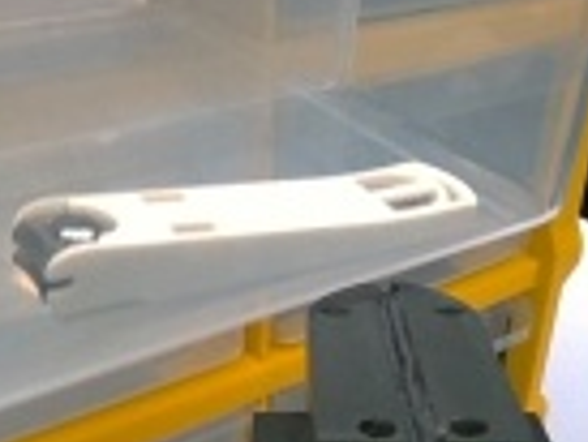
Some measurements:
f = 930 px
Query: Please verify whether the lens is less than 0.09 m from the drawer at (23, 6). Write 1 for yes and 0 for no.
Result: 0
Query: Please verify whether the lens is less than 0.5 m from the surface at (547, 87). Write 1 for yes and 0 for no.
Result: 1
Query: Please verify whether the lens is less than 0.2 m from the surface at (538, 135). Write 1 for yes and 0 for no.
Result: 0
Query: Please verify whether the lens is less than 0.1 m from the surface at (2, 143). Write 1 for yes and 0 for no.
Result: 0
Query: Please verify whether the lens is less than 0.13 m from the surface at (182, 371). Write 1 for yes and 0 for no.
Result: 0
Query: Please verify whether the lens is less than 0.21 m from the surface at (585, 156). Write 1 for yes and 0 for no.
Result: 0
